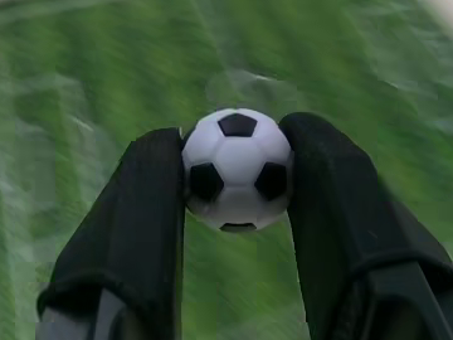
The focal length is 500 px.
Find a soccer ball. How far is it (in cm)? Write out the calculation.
Pixel: (237, 151)
Endpoints: (237, 110), (237, 232)
Apparent size = 232 − 110 = 122 px
True size ≈ 2.2 cm
Depth = focal length × true size / apparent size = 500 × 2.2 / 122 = 9.0 cm
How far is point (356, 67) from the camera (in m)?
0.25
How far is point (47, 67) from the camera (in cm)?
23.3
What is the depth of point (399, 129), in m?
0.23
